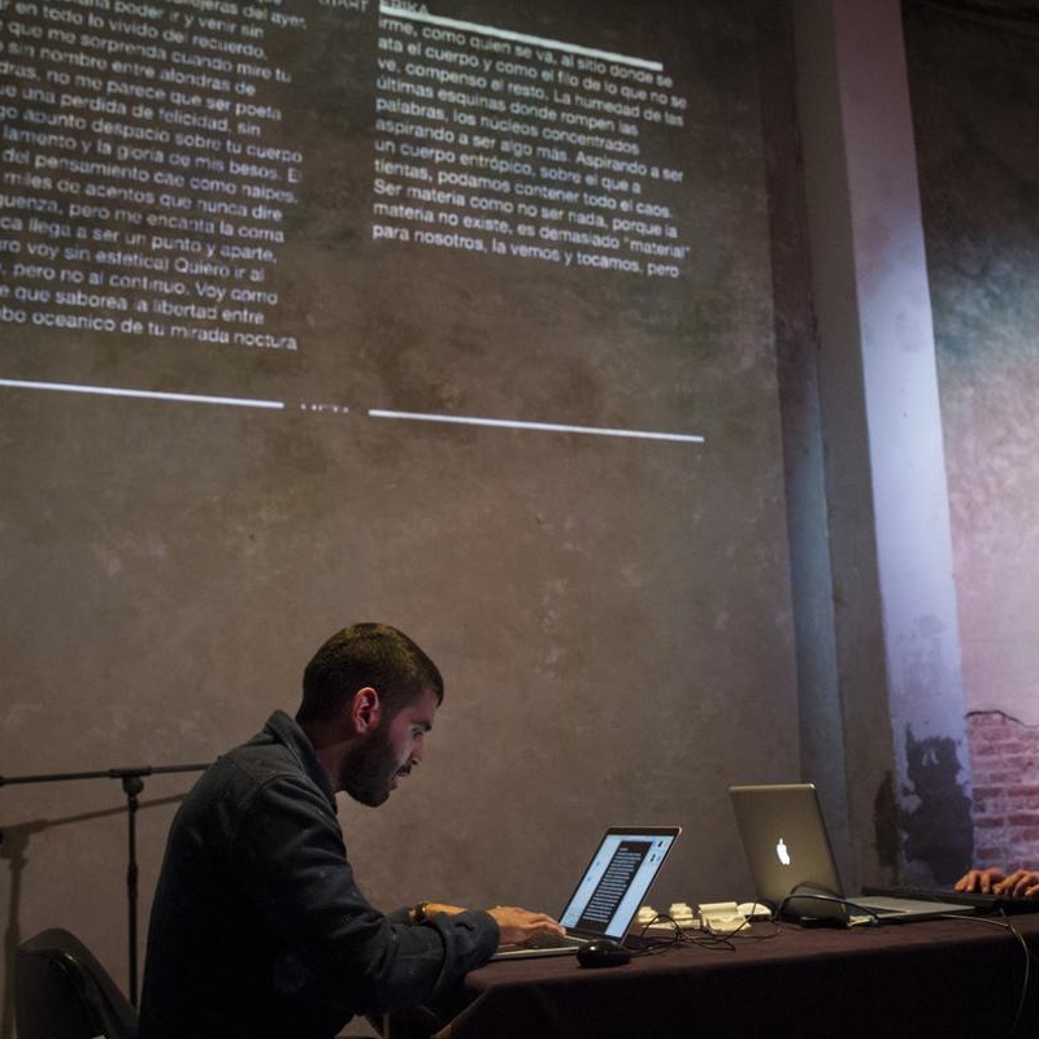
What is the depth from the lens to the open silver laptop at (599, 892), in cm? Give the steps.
Opposite edges: (496, 959), (681, 829)
Physical size across the view ≈ 43.4 cm
Size in pixels = sqrt((681 - 496)^2 + (959 - 829)^2) = 226 px
Focal length ≈ 1190 px
Depth = focal length * physical size / size in pixels = 1190 * 43.4 / 226 = 228.5 cm
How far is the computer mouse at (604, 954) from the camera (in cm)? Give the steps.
Opposite edges: (575, 955), (632, 954)
Physical size across the view ≈ 9.1 cm
Size in pixels = sqrt((632 - 575)^2 + (955 - 954)^2) = 57 px
Depth = focal length * physical size / size in pixels = 1190 * 9.1 / 57 = 190.0 cm
